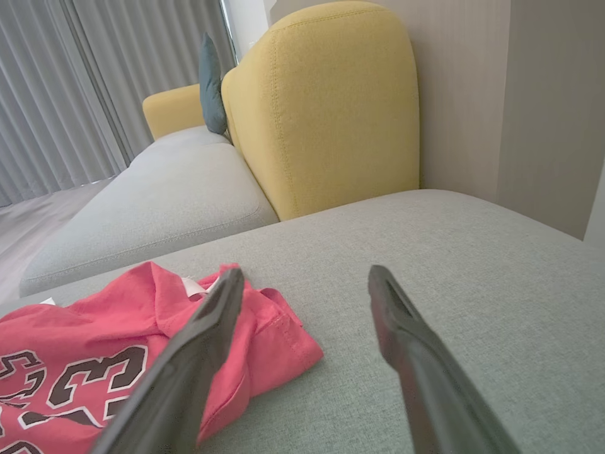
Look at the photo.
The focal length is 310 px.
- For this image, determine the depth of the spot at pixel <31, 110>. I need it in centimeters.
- Around 309.5 centimeters.
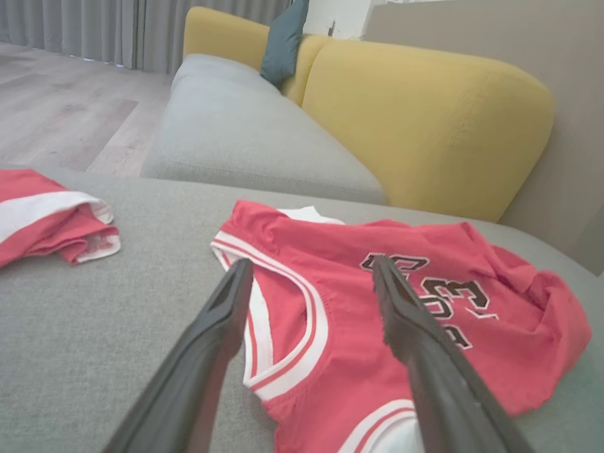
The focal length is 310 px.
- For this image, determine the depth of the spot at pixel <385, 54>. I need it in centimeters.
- Around 98.3 centimeters.
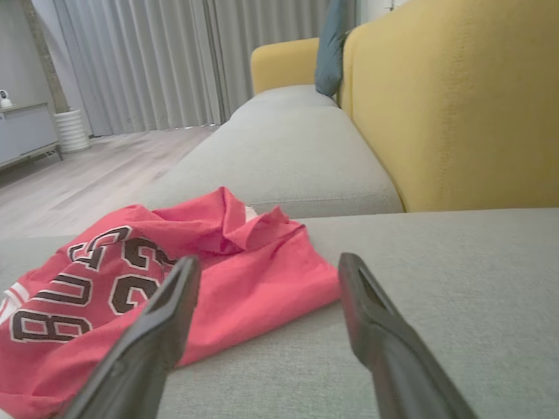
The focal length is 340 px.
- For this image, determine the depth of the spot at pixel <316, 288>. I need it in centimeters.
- Around 27.1 centimeters.
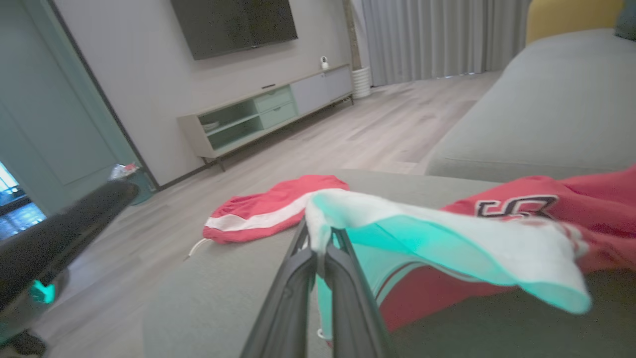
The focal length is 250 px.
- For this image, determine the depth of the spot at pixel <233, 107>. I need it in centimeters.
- Around 213.7 centimeters.
